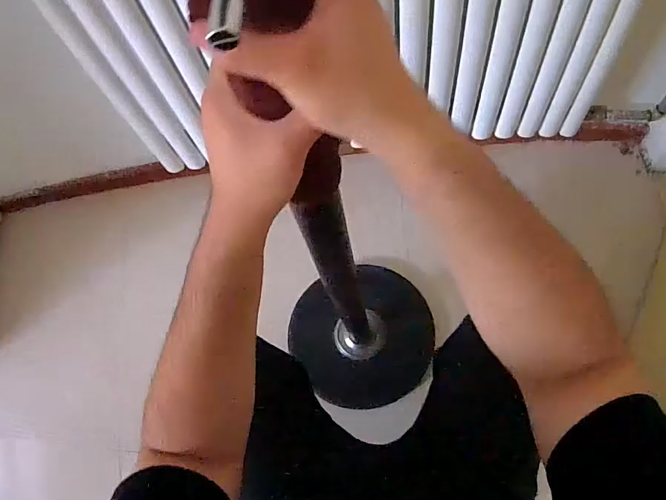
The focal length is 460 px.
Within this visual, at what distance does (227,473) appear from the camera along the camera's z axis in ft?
1.181

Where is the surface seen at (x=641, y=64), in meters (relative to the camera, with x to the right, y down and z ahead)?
(0.804, -0.491, 0.934)

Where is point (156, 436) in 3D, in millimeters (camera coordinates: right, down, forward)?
(-151, 158, 350)

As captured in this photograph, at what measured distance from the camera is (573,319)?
28.3cm

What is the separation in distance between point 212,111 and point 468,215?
170mm

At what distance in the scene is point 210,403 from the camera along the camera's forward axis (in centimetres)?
34.6

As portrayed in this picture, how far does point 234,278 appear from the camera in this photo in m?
0.325

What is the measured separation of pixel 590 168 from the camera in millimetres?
1141

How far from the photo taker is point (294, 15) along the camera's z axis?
204mm

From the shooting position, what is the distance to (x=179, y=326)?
1.115 ft

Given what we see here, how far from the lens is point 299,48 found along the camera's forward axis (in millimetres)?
209

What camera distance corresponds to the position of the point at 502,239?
0.263 metres

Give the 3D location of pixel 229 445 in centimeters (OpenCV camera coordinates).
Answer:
(-8.8, 16.5, 35.9)
